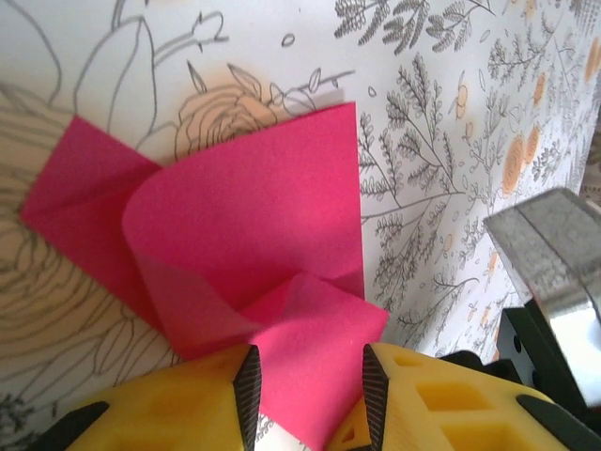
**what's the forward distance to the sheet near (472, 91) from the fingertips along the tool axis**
10.4 centimeters

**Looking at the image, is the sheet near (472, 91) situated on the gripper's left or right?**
Right

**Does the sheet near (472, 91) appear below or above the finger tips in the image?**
Above

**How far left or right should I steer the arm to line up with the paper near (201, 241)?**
Left 2.3 centimeters

